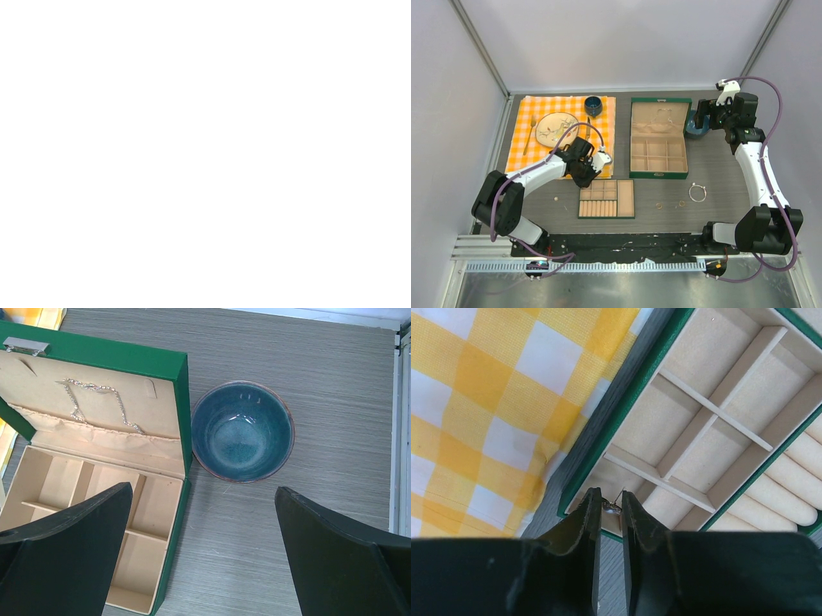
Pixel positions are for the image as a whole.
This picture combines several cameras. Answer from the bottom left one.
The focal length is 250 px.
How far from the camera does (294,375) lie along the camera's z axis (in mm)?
414

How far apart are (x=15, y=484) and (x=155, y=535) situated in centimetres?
19.8

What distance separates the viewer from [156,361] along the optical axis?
18.1cm

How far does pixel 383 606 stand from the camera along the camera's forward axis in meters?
0.064

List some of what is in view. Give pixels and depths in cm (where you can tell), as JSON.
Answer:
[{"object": "blue bowl", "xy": [243, 431], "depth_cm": 38.3}, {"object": "chain", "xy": [91, 387]}, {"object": "open green jewelry box", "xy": [161, 365], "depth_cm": 18.1}]

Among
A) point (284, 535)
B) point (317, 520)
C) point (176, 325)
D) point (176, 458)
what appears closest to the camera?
point (317, 520)

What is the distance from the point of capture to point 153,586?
0.346m

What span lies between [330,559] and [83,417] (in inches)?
11.32

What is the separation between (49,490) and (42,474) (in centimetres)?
2.7

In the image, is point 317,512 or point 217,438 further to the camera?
point 217,438

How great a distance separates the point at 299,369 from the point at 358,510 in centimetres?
24.1

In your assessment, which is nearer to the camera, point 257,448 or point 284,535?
point 284,535

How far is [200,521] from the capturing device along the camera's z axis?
36.8 centimetres

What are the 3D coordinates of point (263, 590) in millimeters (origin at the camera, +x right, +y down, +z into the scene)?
(80, 177, 345)

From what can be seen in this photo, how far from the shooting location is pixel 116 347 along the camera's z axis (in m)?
0.184

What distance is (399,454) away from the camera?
0.379 m

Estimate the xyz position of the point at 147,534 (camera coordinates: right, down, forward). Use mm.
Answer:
(-84, 103, 355)

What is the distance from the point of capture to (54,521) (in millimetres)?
89
